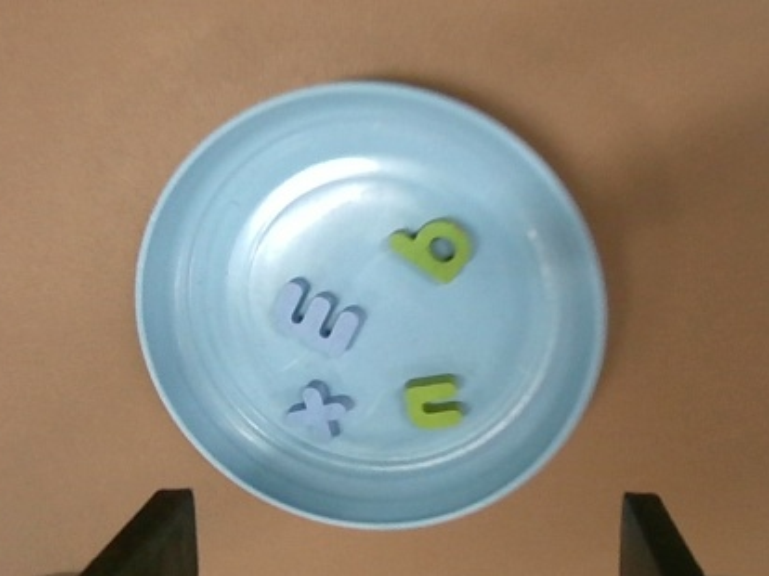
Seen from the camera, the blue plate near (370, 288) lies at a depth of 32.3 centimeters.
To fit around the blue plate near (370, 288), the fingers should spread 19.8 centimeters.
